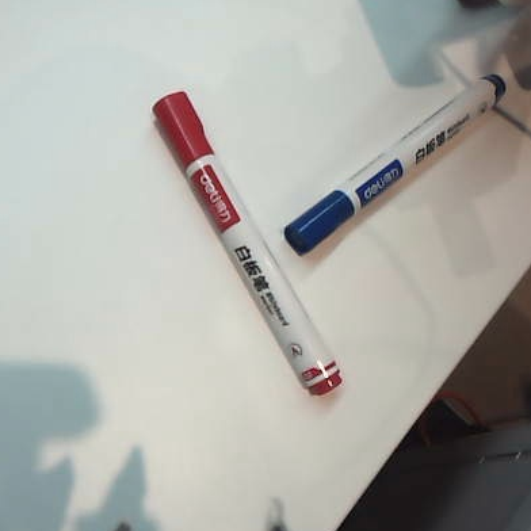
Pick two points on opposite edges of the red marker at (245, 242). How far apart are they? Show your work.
Physical size ≈ 14.4 cm
Edges: (164, 96), (329, 392)
Apparent size = √((329 - 164)² + (392 - 96)²) = 339 px
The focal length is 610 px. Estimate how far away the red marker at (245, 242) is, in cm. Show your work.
Distance = focal length × physical size / apparent size = 610 × 14.4 / 339 = 25.9 cm
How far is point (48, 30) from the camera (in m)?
0.272
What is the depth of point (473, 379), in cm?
108.6
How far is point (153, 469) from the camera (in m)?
0.242
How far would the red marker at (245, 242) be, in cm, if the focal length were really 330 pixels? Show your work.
Distance = focal length × physical size / apparent size = 330 × 14.4 / 339 = 14.0 cm
